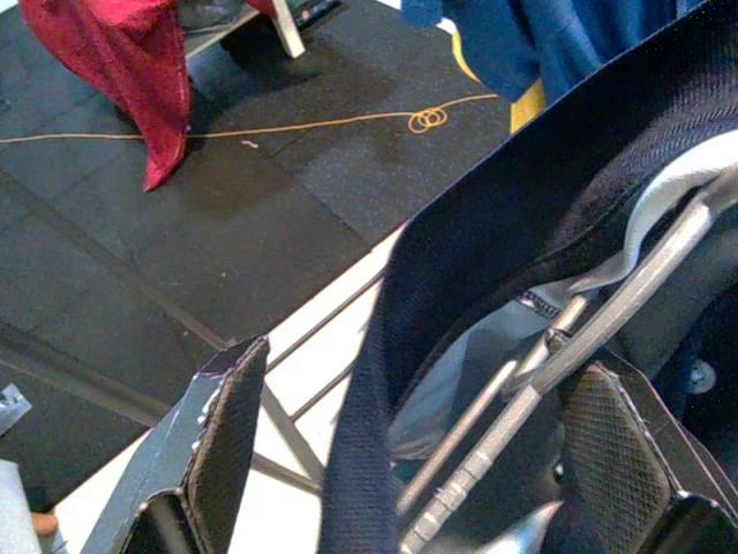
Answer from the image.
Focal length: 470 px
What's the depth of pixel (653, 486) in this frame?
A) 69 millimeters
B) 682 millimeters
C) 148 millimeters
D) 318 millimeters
A
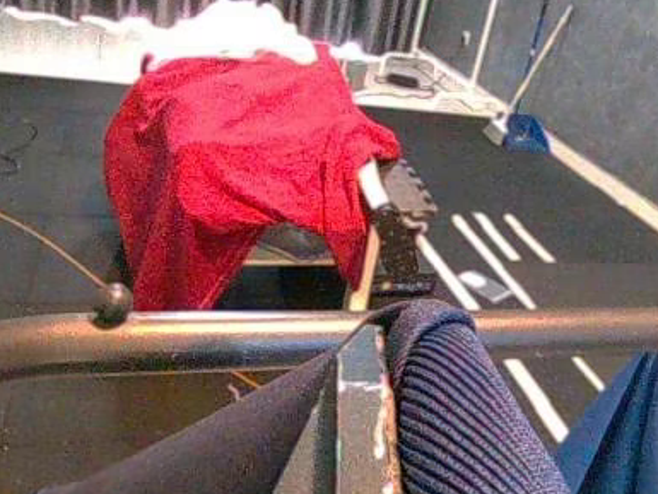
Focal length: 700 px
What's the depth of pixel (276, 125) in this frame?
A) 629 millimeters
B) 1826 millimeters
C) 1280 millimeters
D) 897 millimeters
C
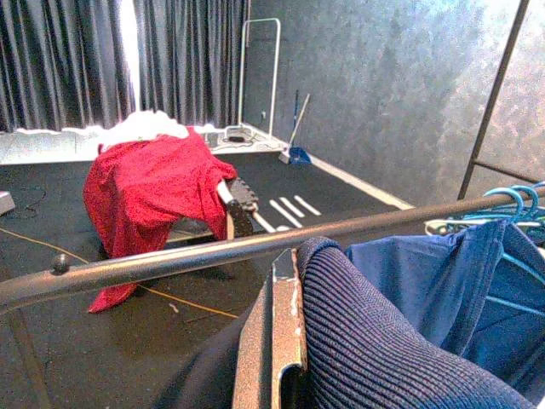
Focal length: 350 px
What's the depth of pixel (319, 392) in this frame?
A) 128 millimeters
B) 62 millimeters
B
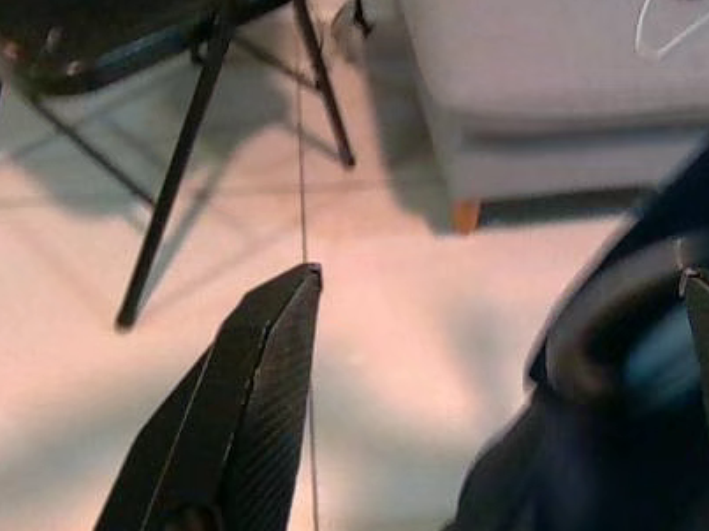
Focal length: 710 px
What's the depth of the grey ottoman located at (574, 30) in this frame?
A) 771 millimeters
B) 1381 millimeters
A
